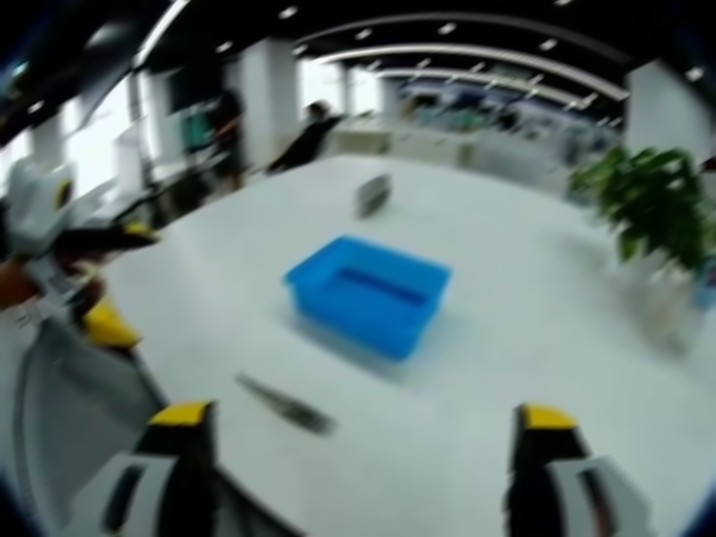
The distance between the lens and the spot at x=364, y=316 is 0.25 m.
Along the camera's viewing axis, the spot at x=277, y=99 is 2.87 m out.
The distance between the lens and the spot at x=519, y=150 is 1.17 m.
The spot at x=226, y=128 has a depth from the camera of 1.78 m.
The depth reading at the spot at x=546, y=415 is 0.07 m.
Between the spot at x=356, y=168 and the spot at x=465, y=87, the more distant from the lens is the spot at x=465, y=87.
